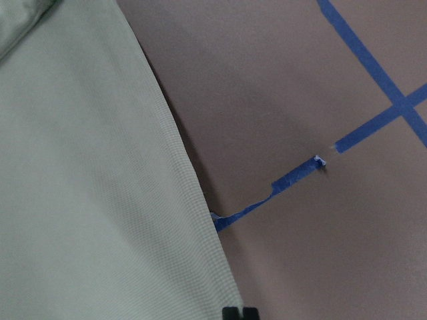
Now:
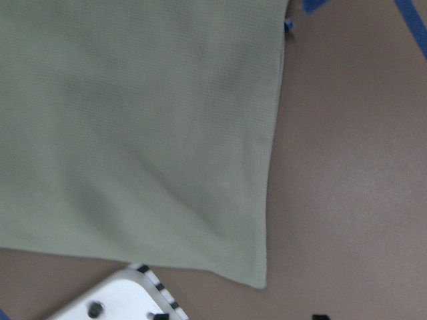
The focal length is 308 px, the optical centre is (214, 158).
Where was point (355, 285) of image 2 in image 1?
out of view
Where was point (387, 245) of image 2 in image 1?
out of view
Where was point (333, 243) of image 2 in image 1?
out of view
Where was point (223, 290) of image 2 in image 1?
out of view
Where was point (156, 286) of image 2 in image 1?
out of view
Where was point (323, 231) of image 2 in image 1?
out of view
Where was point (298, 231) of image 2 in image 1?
out of view
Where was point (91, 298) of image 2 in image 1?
out of view
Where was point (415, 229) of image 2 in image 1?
out of view
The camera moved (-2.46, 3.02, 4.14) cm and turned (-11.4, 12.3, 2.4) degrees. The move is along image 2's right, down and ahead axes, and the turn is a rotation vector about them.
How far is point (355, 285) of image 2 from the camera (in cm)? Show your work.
Match in image 1: out of view, so can't triangulate
Depth by eye: about 24.2 cm
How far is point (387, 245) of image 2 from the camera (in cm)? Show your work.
Match in image 1: out of view, so can't triangulate
Depth by eye: about 23.6 cm
